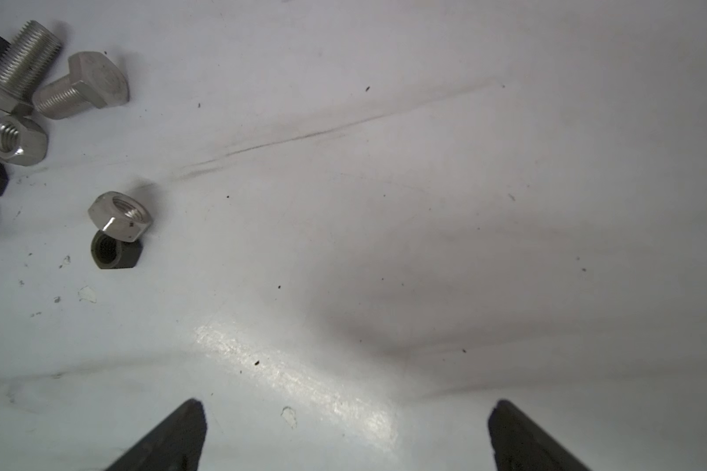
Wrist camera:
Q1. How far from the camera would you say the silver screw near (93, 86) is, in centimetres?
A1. roughly 14.8 centimetres

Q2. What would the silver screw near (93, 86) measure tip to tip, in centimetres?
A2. roughly 5.0 centimetres

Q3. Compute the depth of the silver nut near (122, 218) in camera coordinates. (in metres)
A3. roughly 0.145 metres

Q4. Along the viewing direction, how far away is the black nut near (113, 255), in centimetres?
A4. roughly 16.3 centimetres

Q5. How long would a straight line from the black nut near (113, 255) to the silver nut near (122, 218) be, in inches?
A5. roughly 1.2 inches

